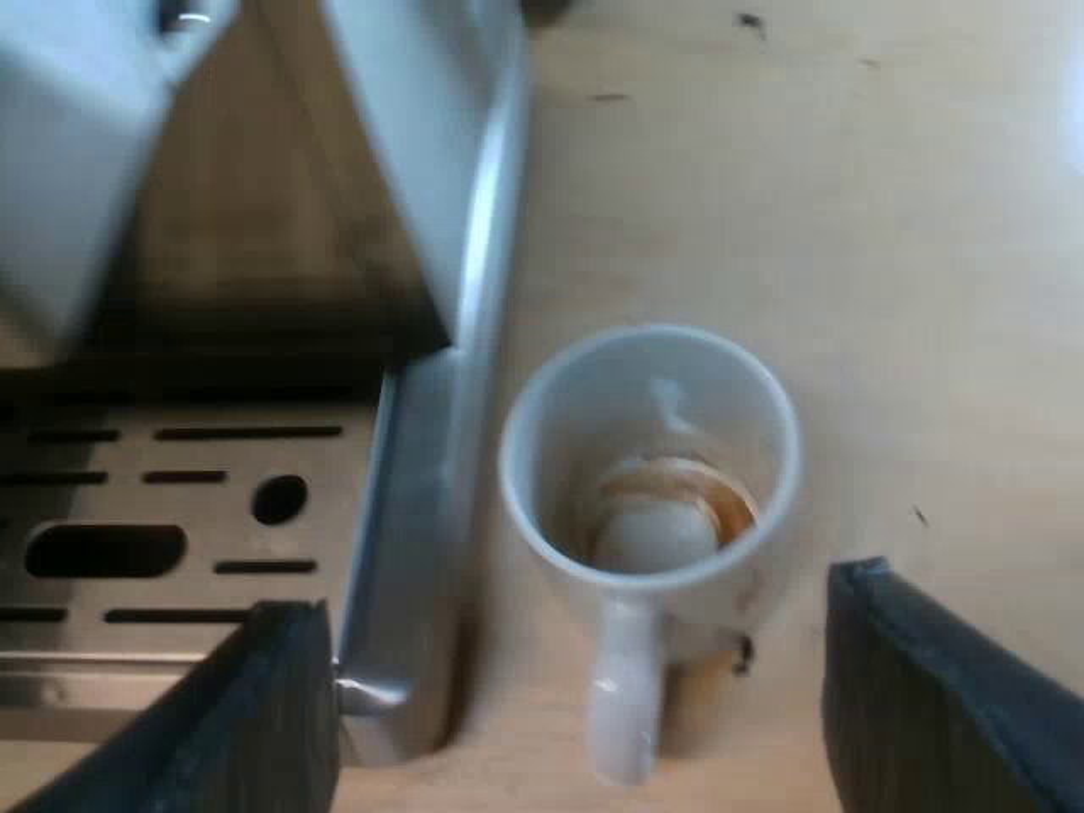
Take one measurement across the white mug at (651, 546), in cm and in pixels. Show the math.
Real size ~ 7.0 cm
Endpoints: (551, 580), (795, 499)
Apparent size = sqrt((795 - 551)**2 + (580 - 499)**2) = 257 px
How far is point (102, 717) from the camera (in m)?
0.33
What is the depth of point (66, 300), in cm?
15.6
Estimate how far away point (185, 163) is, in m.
0.28
